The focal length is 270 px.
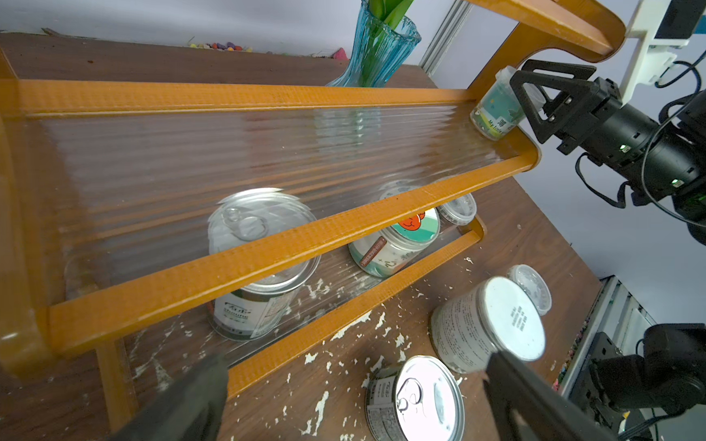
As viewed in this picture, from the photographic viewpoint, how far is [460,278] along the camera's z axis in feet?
1.421

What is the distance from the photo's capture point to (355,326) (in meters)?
0.323

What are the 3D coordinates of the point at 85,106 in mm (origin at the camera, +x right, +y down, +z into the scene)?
(-154, -61, 155)

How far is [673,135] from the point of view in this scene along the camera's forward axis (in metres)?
0.279

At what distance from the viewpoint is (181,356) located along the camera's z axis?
244mm

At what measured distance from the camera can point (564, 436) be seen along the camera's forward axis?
0.063 metres

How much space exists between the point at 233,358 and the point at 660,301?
0.846 m

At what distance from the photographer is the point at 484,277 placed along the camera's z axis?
1.500 ft

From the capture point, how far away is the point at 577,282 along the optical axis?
1.862 ft

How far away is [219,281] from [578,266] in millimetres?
729

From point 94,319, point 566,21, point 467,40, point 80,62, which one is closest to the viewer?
point 94,319

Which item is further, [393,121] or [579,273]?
[579,273]

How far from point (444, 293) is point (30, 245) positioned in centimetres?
40.7

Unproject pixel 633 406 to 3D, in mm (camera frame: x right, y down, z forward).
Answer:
(406, 252, 401)

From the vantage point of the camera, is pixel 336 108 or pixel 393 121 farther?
pixel 393 121

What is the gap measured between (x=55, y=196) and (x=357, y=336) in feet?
0.899

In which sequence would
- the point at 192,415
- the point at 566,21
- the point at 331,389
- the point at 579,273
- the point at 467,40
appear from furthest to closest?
the point at 467,40 → the point at 579,273 → the point at 331,389 → the point at 566,21 → the point at 192,415

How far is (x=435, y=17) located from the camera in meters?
0.729

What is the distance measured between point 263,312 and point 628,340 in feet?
2.285

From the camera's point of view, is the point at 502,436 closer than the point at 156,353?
Yes

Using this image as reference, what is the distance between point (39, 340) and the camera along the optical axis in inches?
3.82

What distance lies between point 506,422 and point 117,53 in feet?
1.804

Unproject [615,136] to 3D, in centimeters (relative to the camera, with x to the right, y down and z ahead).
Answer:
(28.3, -8.5, 28.9)
